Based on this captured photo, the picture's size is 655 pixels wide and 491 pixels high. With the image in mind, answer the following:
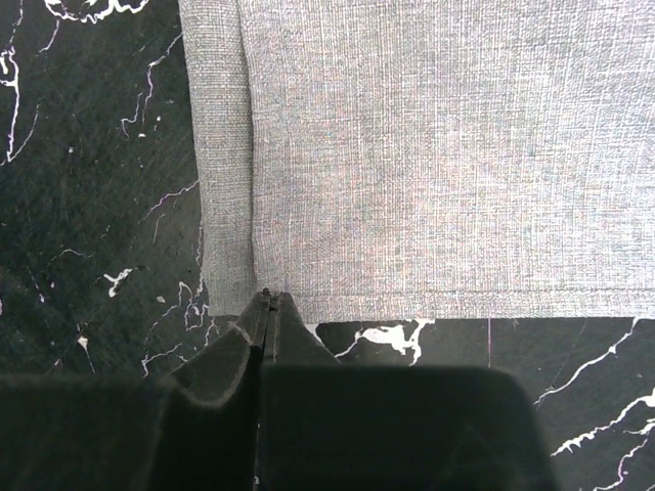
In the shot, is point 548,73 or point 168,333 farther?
point 168,333

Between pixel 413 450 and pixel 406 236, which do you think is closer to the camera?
pixel 413 450

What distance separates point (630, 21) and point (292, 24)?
107 millimetres

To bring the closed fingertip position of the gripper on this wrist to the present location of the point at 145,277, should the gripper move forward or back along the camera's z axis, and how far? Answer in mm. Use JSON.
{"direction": "forward", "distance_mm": 30}

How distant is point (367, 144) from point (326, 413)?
136 millimetres

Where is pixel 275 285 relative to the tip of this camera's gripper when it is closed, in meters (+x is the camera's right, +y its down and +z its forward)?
(-0.001, -0.004, 0.021)

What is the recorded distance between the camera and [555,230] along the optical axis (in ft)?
0.542

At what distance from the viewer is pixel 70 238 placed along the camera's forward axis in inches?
6.84

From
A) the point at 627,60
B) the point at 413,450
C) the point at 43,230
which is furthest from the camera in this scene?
the point at 43,230

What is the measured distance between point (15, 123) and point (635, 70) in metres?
0.220

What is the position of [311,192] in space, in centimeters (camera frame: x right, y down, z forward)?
(-0.6, -1.9, 16.2)

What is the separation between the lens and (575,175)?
0.161 m

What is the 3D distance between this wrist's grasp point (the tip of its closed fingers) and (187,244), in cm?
4.9

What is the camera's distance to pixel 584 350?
0.182 meters

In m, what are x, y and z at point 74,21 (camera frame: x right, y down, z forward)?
(-0.091, -0.081, 0.152)

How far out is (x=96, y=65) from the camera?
15.6 cm

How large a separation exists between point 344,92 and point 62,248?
0.129 metres

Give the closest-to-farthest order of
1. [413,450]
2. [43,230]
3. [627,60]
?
[413,450] < [627,60] < [43,230]

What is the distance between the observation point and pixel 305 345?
0.095 meters

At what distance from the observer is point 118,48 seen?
155 millimetres

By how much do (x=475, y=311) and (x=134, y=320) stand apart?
0.453 feet

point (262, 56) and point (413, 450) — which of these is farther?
point (262, 56)

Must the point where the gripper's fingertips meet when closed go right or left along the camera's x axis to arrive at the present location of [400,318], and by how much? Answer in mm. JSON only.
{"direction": "right", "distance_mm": 47}

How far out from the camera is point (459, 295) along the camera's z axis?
169mm

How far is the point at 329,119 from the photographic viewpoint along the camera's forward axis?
0.157 metres

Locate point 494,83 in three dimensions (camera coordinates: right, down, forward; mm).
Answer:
(55, -54, 152)

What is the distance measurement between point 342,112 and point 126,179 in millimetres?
87
